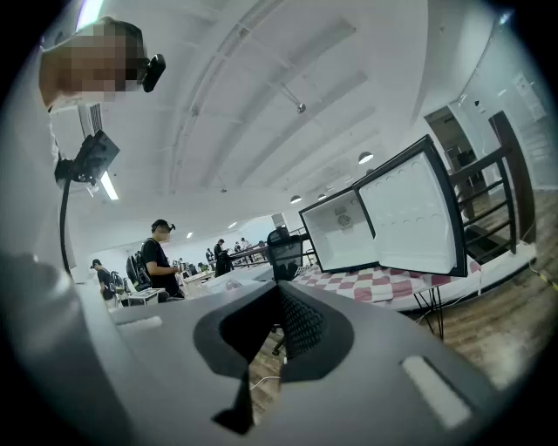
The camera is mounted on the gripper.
* **the fridge at (x=340, y=230) depth:** 0.97 metres.
* **lens-to-point (x=158, y=192) distance:** 3.15 metres.
* **nearer to lens (point (x=314, y=226) / point (x=254, y=205)):** Point (x=314, y=226).
